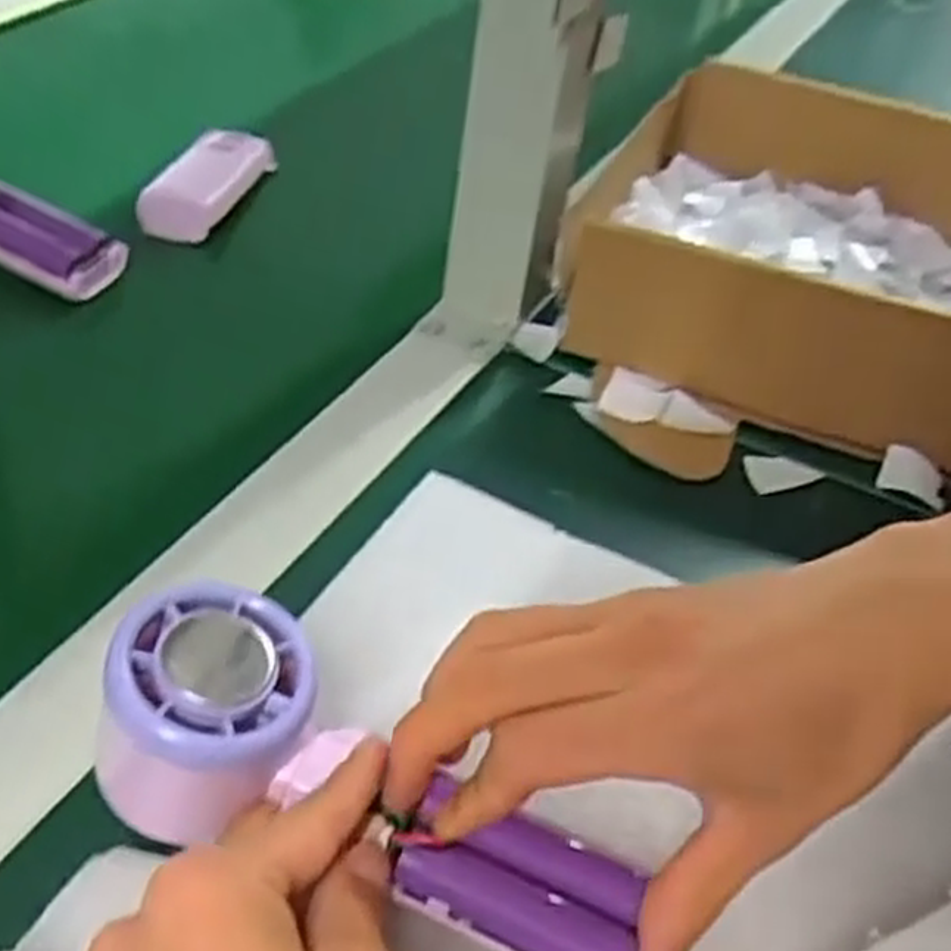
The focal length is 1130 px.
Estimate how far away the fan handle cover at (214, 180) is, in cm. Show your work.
Opposite edges: (151, 236), (253, 134)
Actual span ≈ 7.7 cm
Apparent span = √((253 − 151)² + (236 − 134)²) = 144 px
Distance = focal length × actual span ÷ apparent span = 1130 × 7.7 ÷ 144 = 60.4 cm
